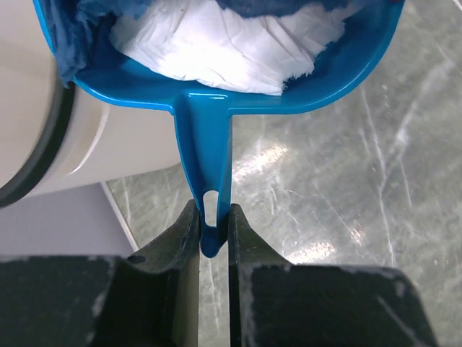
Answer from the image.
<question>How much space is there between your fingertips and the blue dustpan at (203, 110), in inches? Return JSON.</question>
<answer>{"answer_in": 2.3}</answer>
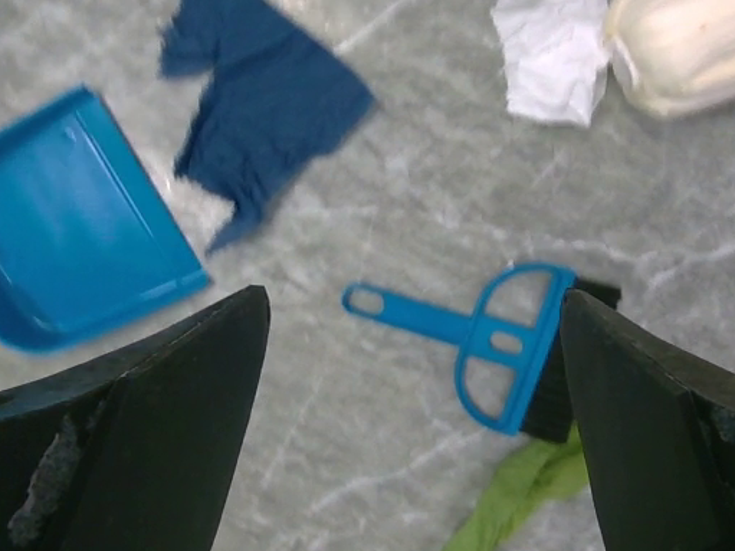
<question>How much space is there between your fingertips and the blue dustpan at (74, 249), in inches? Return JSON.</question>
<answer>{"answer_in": 10.4}</answer>
